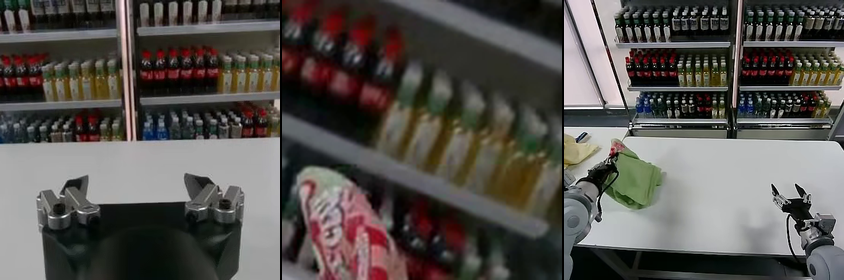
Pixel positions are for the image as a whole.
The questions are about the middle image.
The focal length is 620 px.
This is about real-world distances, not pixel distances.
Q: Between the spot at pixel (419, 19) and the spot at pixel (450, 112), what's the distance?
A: 33 centimetres.
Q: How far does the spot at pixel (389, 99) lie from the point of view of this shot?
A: 137 centimetres.
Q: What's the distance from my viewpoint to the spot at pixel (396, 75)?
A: 138 centimetres.
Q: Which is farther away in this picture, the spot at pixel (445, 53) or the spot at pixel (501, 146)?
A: The spot at pixel (445, 53).
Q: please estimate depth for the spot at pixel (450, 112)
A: 141 centimetres.
